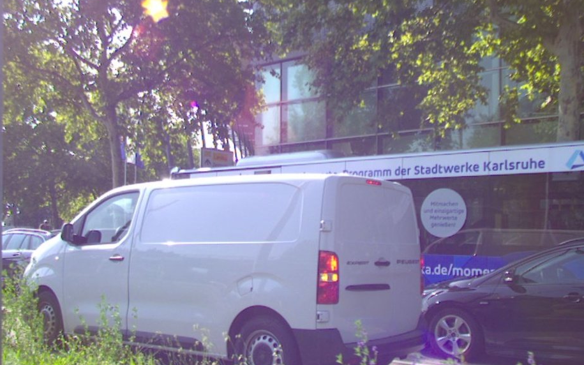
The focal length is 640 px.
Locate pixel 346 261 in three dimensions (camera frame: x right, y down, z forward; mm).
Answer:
(430, 616, 5070)

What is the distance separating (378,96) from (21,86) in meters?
14.8

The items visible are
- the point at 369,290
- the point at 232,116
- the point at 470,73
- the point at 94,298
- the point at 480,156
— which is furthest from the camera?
the point at 232,116

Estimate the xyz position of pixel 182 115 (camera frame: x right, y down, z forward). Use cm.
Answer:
(-460, -270, 2676)

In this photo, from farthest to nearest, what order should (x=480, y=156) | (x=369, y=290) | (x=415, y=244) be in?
(x=480, y=156), (x=415, y=244), (x=369, y=290)

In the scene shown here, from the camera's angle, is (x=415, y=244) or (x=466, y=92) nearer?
(x=415, y=244)

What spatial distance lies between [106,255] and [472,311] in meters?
4.10

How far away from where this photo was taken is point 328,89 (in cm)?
1882

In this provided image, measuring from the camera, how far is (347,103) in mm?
17430

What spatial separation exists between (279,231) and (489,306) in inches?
117

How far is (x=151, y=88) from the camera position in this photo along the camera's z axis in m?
23.2

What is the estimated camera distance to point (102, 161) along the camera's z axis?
2178 inches

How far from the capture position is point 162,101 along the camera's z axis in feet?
84.0

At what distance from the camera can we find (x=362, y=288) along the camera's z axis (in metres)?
5.14

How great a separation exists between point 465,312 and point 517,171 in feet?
11.2

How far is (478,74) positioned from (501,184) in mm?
6011

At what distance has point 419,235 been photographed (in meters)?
6.15

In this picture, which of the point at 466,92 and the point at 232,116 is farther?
the point at 232,116

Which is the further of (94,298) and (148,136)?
(148,136)

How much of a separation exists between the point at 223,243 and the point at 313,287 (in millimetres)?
1041

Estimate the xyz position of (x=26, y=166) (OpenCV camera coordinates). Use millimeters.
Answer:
(-21485, -1258, 50975)

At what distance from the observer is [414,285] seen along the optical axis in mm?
5846

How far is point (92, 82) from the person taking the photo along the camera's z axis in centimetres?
2337
